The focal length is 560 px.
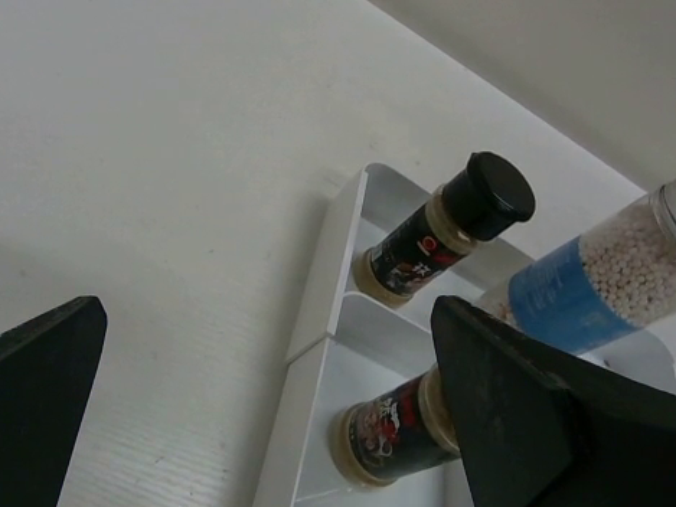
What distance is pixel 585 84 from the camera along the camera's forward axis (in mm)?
626

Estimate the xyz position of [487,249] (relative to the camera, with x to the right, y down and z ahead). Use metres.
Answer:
(0.098, -0.003, 0.382)

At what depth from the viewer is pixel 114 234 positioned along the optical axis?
0.877ft

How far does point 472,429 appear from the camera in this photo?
4.85 inches

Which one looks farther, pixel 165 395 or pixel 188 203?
pixel 188 203

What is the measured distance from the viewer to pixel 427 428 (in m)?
0.223

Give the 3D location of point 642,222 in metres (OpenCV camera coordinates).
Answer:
(0.147, -0.015, 0.287)

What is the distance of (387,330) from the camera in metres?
0.299

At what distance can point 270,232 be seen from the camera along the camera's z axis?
1.068 ft

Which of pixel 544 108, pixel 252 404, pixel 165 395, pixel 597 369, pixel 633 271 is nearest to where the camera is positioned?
pixel 597 369

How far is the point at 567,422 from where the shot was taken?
3.26 inches

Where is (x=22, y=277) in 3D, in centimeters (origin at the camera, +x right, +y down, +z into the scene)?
(-13.7, 1.0, 23.1)

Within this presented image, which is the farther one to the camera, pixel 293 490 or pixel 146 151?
pixel 146 151

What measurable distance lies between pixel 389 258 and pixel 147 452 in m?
0.163

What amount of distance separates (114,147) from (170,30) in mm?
122

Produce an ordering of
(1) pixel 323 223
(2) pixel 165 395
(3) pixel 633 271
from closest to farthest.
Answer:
(2) pixel 165 395
(3) pixel 633 271
(1) pixel 323 223

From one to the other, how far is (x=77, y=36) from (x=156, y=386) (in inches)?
8.63

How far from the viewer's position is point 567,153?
62.4cm

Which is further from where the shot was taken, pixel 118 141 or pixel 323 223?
pixel 323 223

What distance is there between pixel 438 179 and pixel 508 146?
138mm

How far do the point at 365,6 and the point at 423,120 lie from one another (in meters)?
0.148

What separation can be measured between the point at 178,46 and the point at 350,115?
0.458 feet

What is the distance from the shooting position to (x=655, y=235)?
280mm
